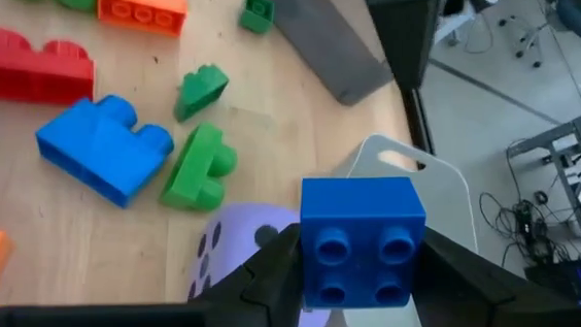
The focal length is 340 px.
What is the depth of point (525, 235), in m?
2.20
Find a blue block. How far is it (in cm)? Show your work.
Position in the image: (109, 156)
Edges: (79, 178), (129, 103)
Span in pixels = √((129 - 79)² + (178 - 103)²) = 90 px
Physical span ≈ 6.1 cm
Depth = focal length × physical span / span in pixels = 340 × 6.1 / 90 = 23.0 cm
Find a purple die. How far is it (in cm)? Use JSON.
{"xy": [247, 224], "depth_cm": 20.3}
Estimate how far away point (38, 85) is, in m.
0.22
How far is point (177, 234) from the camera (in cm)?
25.1
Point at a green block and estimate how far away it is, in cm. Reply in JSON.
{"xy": [194, 191], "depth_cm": 23.9}
